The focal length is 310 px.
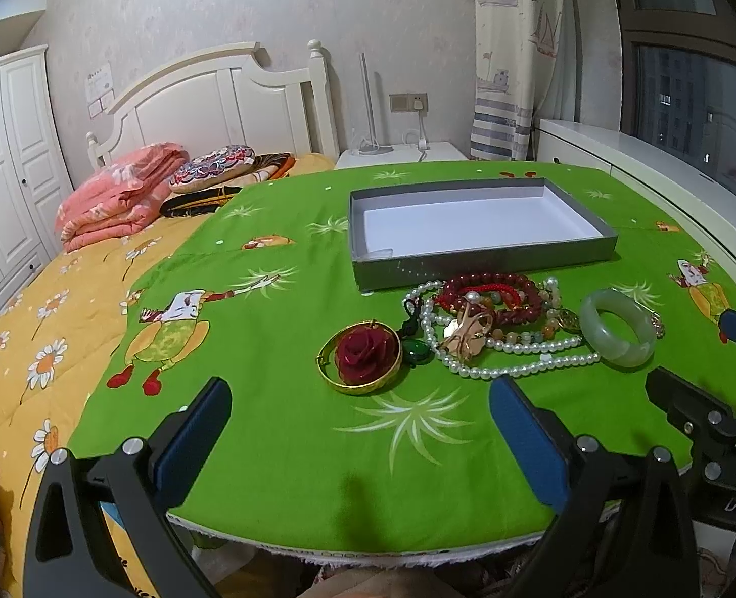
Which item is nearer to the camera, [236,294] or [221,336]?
[221,336]

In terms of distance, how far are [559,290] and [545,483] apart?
229 mm

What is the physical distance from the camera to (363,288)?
0.909 ft

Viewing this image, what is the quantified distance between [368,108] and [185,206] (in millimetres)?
900

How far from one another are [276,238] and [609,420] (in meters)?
0.397

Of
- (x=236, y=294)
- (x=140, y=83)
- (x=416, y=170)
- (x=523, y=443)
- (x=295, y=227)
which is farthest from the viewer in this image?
(x=140, y=83)

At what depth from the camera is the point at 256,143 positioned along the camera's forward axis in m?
1.322

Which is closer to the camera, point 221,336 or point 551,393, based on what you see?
point 551,393

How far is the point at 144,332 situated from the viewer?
0.271 metres

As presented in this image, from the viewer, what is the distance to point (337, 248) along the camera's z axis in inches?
13.63

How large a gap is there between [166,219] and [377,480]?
4.269ft

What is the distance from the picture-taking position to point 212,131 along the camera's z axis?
1.262 m

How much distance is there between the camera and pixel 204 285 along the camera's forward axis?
32.1 cm

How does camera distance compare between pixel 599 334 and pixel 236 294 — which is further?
pixel 236 294

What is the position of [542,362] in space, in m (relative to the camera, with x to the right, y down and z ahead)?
(0.124, 0.045, 0.194)

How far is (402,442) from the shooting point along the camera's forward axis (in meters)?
0.173

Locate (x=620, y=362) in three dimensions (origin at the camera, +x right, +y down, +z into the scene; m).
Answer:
(0.186, 0.048, 0.171)

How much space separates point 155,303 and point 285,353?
20.4 cm

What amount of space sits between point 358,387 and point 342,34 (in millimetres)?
1483

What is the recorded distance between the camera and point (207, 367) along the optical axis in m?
0.231

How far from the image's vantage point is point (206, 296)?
301mm

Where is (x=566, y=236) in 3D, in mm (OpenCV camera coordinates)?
(240, -74, 316)

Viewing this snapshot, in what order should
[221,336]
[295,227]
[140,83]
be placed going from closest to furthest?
[221,336] → [295,227] → [140,83]
